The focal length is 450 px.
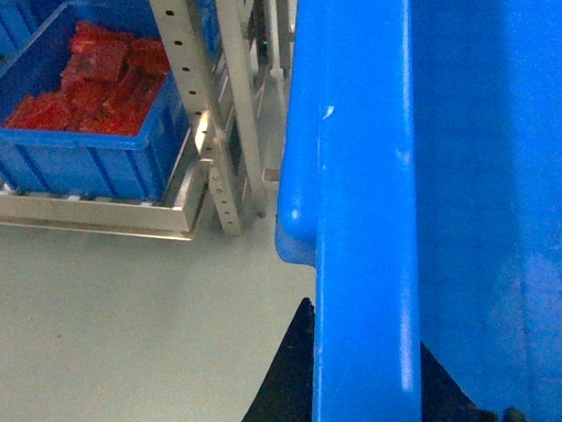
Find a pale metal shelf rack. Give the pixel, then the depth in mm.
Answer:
(201,104), 797 mm

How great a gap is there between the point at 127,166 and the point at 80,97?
0.868 ft

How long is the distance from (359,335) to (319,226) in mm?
17

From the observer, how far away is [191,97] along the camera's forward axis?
0.784 m

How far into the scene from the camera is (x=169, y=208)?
874 millimetres

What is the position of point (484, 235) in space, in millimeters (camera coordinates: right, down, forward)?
(104, 12, 223)

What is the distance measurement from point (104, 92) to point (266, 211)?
1.680 ft

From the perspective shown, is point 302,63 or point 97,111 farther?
point 97,111

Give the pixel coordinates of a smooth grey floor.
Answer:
(79, 347)

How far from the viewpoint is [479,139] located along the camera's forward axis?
23.8 cm

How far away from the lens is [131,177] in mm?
846

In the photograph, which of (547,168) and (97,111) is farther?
(97,111)

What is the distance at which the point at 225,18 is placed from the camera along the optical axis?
0.735 meters

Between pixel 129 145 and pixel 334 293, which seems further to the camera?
pixel 129 145

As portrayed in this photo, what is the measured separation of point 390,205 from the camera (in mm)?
67

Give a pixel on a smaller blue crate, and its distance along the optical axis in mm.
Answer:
(68, 104), 960 mm

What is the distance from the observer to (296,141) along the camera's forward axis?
0.078 meters

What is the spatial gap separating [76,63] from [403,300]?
115.3cm

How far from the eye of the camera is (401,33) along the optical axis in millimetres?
75

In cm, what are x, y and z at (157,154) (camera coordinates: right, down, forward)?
(-23.3, -10.6, 85.4)
